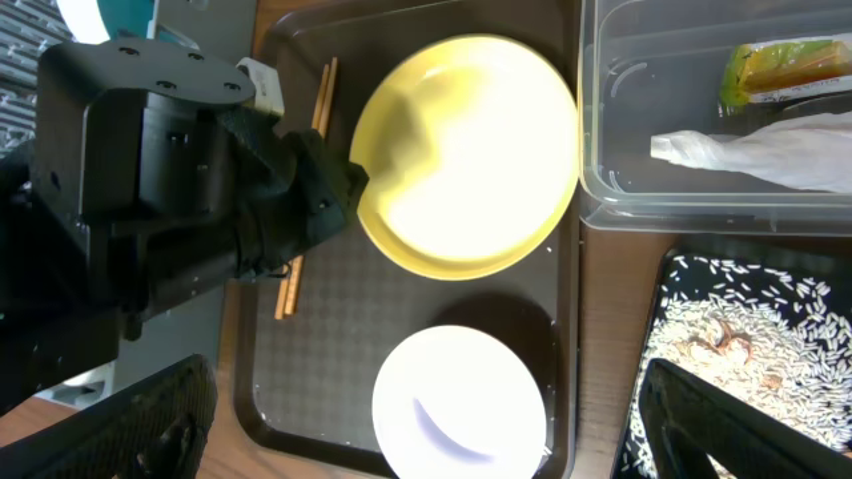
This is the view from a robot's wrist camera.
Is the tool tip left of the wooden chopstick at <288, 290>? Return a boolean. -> false
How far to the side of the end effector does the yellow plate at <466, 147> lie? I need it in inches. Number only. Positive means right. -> +1.3
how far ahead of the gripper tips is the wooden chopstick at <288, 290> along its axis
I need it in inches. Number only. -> 10.3
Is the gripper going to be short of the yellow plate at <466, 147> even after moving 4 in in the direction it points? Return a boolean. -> true
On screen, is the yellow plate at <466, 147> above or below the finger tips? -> above
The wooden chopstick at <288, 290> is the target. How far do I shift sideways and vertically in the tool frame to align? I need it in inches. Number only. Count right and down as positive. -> (-4.8, +5.3)
